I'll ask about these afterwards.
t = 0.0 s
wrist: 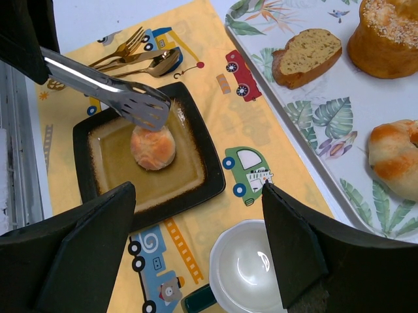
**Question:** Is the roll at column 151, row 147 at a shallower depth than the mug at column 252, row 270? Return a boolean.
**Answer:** False

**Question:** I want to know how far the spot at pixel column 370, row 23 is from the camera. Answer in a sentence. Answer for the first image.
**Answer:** The scene depth at the spot at pixel column 370, row 23 is 0.327 m.

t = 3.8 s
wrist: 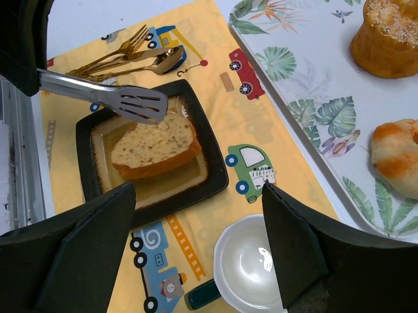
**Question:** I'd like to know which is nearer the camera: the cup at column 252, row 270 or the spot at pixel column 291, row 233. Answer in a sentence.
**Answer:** Of the spot at pixel column 291, row 233 and the cup at column 252, row 270, the one nearer the lens is the spot at pixel column 291, row 233.

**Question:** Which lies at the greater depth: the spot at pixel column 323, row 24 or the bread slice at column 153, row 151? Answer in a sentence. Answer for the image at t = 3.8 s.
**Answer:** Of the spot at pixel column 323, row 24 and the bread slice at column 153, row 151, the more distant from the viewpoint is the spot at pixel column 323, row 24.

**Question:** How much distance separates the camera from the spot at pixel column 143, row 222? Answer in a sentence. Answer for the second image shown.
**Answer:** Relative to the camera, the spot at pixel column 143, row 222 sits at a depth of 0.331 m.

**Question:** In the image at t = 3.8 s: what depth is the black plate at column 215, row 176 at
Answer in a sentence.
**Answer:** The distance from the camera to the black plate at column 215, row 176 is 0.340 m.

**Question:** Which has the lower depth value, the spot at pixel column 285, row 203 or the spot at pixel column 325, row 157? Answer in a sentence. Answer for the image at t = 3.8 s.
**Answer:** Depth-wise, of the spot at pixel column 285, row 203 and the spot at pixel column 325, row 157, the nearer is the spot at pixel column 285, row 203.

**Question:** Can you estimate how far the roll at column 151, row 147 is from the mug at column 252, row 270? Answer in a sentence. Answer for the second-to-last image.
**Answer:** The mug at column 252, row 270 and the roll at column 151, row 147 are 0.203 m apart.

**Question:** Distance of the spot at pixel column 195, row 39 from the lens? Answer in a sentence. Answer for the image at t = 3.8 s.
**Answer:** The depth of the spot at pixel column 195, row 39 is 0.460 m.

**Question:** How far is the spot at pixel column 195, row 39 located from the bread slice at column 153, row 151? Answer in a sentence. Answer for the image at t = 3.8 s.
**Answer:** From the spot at pixel column 195, row 39 to the bread slice at column 153, row 151 it is 0.266 m.

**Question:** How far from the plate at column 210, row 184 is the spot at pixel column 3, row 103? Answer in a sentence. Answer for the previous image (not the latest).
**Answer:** A string stretched from the spot at pixel column 3, row 103 to the plate at column 210, row 184 would measure 0.435 m.

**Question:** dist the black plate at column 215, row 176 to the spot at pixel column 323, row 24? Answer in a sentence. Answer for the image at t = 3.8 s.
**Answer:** From the black plate at column 215, row 176 to the spot at pixel column 323, row 24 it is 0.324 m.

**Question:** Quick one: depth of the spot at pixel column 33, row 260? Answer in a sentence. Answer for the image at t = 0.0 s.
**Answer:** The spot at pixel column 33, row 260 appears at a camera distance of 0.061 m.

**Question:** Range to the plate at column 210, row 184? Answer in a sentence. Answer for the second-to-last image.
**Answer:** The camera is separated from the plate at column 210, row 184 by 0.338 m.

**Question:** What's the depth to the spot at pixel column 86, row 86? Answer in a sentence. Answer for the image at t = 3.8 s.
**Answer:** By my estimate, the spot at pixel column 86, row 86 is 0.281 m from the camera.

